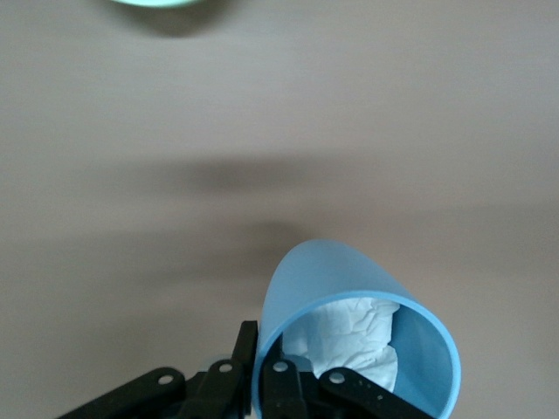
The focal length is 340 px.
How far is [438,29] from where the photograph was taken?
0.920ft

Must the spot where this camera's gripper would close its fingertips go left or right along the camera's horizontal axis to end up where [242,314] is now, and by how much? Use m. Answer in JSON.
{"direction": "left", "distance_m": 0.029}

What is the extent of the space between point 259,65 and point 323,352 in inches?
8.53

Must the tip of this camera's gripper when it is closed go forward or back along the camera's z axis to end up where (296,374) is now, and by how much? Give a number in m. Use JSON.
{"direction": "back", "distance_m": 0.050}

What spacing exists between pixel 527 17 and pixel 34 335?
20.56 inches

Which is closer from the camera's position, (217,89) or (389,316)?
(389,316)

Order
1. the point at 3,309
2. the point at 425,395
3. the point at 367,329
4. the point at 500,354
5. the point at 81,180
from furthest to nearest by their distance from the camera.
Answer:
1. the point at 500,354
2. the point at 3,309
3. the point at 81,180
4. the point at 367,329
5. the point at 425,395

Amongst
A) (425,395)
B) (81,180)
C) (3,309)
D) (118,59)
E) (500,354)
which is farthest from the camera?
(500,354)

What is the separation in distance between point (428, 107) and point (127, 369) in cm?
38.1

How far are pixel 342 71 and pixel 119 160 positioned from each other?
0.20m

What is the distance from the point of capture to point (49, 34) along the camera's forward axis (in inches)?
9.62

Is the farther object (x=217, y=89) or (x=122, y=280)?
(x=122, y=280)

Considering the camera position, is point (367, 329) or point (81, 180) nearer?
point (367, 329)

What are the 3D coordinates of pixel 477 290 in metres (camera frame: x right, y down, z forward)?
(0.213, 0.084, 0.367)

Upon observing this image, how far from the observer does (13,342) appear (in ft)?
1.02

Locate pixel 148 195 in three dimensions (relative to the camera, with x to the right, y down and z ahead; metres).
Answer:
(-0.114, -0.016, 0.288)

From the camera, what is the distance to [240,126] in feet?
0.93

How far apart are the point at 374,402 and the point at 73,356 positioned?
13.03 inches

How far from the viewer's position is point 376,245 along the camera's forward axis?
333mm

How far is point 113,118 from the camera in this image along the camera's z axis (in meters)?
0.27

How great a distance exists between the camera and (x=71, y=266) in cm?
29.7

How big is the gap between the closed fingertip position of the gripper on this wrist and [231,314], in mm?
178

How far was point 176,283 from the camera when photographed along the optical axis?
0.32m

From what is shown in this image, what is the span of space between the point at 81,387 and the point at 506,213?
46.2 centimetres

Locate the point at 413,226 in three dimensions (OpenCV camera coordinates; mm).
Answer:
(129, 13, 333)

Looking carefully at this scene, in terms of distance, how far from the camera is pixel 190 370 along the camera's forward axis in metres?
0.35

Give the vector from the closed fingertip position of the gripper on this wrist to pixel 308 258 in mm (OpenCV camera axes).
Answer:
(25, -37, 23)
